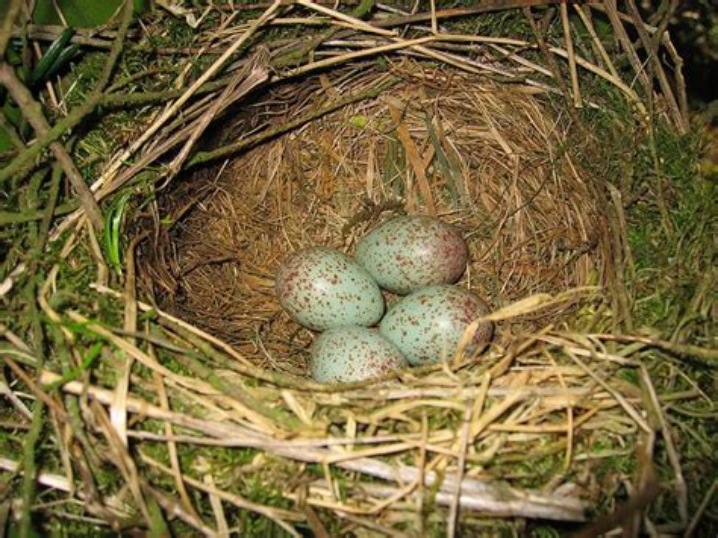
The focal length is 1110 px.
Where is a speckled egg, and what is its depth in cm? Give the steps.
Position in the image: (412, 253)
Edge pixels: (356, 253), (467, 252)
Size in pixels = sqrt((467 - 356)**2 + (253 - 252)**2) = 111 px
Physical size ~ 2.9 cm
Depth = focal length * physical size / size in pixels = 1110 * 2.9 / 111 = 29.0 cm
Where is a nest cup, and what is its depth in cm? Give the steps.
Position in the image: (373, 184)
Edge pixels: (146, 243), (582, 170)
Size in pixels = sqrt((582 - 146)**2 + (243 - 170)**2) = 442 px
Physical size ~ 12.1 cm
Depth = focal length * physical size / size in pixels = 1110 * 12.1 / 442 = 30.4 cm
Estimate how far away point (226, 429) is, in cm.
21.5
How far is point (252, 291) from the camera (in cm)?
30.5
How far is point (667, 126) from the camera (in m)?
0.268
